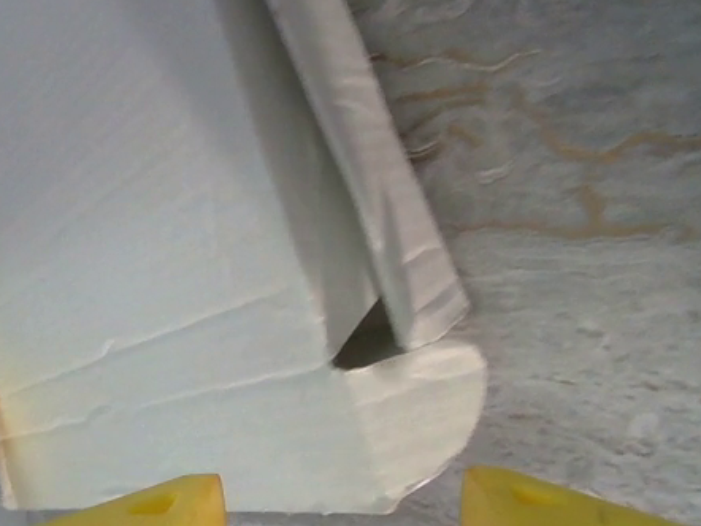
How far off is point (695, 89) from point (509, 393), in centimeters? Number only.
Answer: 7.1
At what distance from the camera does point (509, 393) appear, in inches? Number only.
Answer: 5.4
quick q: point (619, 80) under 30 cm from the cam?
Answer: Yes.
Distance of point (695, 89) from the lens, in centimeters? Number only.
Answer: 10.9
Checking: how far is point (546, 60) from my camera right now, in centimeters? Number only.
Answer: 12.3
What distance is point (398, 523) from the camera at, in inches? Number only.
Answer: 6.4
